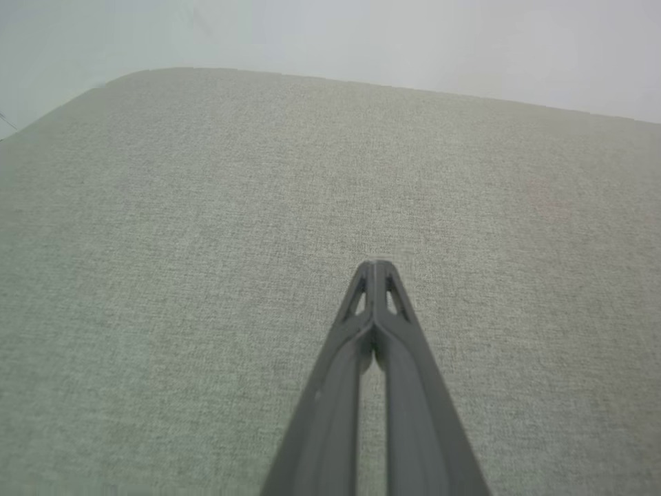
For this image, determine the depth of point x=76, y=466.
About 121 millimeters.
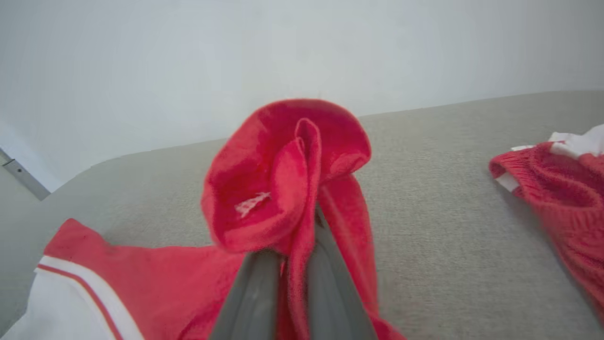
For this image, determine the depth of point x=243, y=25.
About 436 millimeters.
